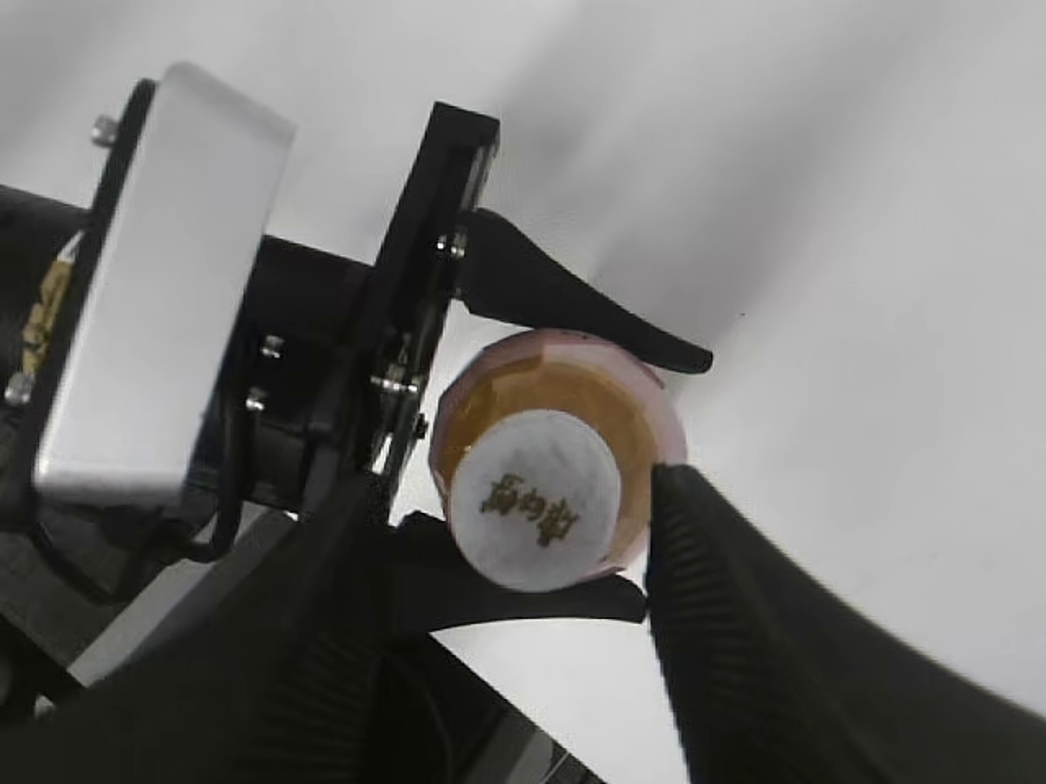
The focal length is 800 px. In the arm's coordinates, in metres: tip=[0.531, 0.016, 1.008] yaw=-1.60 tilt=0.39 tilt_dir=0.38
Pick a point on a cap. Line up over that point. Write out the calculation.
Cap: at (538, 498)
Spot straight below the gripper: (531, 505)
Error right in the picture ≈ 0.001 m
Error up in the picture ≈ 0.001 m
Picture right, in the arm's axes = (cos(yaw), sin(yaw)) = (cos(-1.60), sin(-1.60)) = (-0.029, -1.000)
Picture up, in the arm's axes = (-sin(yaw), cos(yaw)) = (1.000, -0.029)
Move = error right × picture right + error up × picture up = 0.001 × (-0.029, -1.000) + 0.001 × (1.000, -0.029) = (0.001, -0.001) m
Target = tip + move = (0.531, 0.016) + (0.001, -0.001) = (0.532, 0.015) m
Distance to move = √(0.001² + (-0.001)²) = 0.001 m
Lined up already (within 0.02 m)? 0.001 < 0.02, so yes
